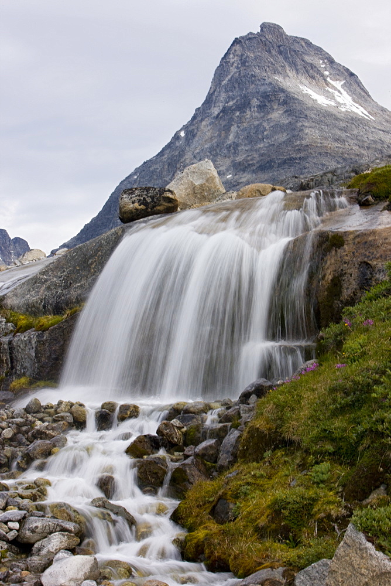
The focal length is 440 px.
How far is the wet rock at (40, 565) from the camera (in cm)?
530.9
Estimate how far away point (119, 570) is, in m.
5.539
